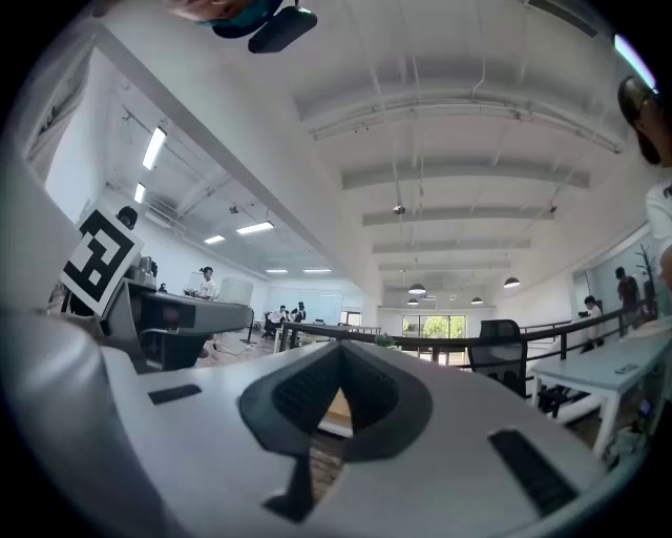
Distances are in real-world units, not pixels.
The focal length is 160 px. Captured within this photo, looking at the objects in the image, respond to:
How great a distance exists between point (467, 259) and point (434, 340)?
206.07 inches

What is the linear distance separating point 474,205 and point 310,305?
6.042 meters

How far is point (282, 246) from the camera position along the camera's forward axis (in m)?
5.814

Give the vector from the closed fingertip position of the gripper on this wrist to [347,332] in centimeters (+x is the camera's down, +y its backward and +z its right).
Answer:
(58.2, -131.7, 7.0)

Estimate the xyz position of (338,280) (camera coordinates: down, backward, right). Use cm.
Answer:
(58.1, -617.7, -6.8)

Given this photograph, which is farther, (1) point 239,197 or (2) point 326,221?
(1) point 239,197

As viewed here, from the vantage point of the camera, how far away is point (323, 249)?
2.489 m

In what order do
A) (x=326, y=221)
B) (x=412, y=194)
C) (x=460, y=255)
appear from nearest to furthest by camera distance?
1. (x=326, y=221)
2. (x=412, y=194)
3. (x=460, y=255)

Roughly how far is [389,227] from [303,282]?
3.985 metres

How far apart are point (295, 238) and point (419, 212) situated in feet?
12.413

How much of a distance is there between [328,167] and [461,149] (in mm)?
2218

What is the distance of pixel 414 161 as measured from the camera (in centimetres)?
221.2

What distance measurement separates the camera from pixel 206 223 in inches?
175.31

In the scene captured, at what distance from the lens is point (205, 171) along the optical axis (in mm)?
2429

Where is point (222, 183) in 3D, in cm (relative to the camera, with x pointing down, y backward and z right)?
(-180.9, -278.8, -261.1)

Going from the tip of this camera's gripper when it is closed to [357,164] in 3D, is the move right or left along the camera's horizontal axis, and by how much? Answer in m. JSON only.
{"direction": "right", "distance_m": 0.308}

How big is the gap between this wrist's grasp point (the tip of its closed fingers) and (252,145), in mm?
1749

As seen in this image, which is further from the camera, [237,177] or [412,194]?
[412,194]

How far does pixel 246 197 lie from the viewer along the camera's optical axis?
3.264 metres

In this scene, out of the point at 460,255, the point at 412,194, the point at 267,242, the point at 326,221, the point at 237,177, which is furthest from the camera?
the point at 267,242

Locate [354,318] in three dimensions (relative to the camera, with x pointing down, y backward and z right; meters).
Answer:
(2.001, -5.711, 0.522)

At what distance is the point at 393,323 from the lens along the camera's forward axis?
19.627 ft

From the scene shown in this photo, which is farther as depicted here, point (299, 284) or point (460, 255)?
point (299, 284)

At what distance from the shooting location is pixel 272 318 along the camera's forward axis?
508.4cm

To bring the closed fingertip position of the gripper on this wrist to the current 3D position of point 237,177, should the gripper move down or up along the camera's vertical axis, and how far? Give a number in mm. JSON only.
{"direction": "up", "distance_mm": 890}

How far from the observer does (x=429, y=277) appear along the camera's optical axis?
583.9 cm

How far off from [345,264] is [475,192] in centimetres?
314.6
